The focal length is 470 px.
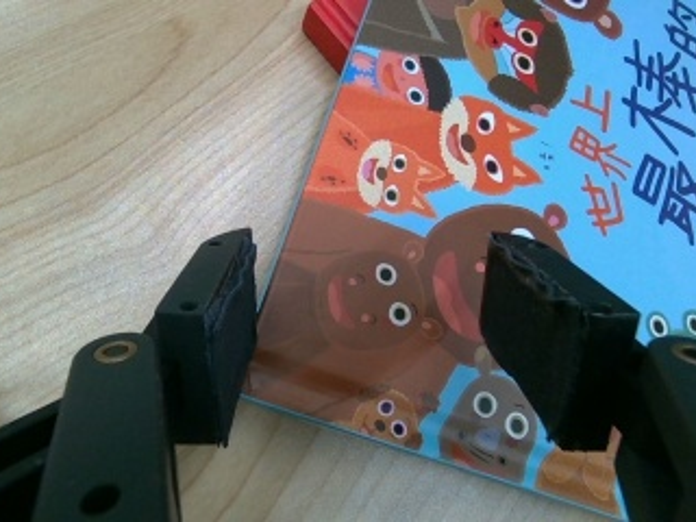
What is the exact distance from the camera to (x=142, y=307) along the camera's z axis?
11.2 centimetres

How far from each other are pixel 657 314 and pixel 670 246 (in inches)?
0.93

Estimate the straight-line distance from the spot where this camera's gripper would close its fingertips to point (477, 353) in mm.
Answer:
31

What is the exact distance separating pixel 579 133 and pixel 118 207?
13.5 cm

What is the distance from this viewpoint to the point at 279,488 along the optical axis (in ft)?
0.368

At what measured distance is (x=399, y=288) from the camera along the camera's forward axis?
0.372 ft

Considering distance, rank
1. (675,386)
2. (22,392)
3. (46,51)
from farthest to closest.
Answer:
(46,51)
(22,392)
(675,386)

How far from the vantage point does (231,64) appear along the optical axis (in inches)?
5.42

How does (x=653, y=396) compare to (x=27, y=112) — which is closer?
(x=653, y=396)

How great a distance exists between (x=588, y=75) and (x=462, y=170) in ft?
0.215

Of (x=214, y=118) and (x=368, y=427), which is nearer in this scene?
(x=368, y=427)

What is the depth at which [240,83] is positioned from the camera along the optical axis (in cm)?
13.7

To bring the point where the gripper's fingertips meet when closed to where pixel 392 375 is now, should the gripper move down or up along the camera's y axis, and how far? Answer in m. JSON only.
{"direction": "down", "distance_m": 0.018}

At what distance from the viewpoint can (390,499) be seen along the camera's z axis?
0.120 metres

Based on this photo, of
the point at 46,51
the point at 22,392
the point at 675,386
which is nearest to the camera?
the point at 675,386

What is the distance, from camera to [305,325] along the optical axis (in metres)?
0.103

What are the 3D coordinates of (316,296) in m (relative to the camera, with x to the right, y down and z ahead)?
(-0.007, 0.008, 0.106)

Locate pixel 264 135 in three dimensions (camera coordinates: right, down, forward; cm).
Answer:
(-2.4, -3.6, 13.5)

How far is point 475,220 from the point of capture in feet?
0.414

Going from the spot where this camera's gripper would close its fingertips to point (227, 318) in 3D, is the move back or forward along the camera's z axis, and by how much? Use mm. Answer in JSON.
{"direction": "back", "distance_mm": 39}

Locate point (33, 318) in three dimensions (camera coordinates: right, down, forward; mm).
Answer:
(-72, 13, 104)

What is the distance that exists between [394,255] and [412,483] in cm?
6.0

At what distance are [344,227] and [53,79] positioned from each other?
0.086 m

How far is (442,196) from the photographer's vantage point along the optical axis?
12.4 centimetres

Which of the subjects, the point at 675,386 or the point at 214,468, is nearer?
the point at 675,386

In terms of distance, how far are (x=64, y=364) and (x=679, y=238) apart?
0.577ft

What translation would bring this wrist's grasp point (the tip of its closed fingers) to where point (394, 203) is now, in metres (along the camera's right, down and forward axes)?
(0.008, -0.022, 0.005)
